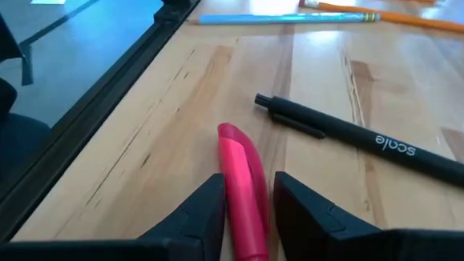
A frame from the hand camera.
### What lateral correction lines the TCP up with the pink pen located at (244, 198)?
From here, 0.3cm left.

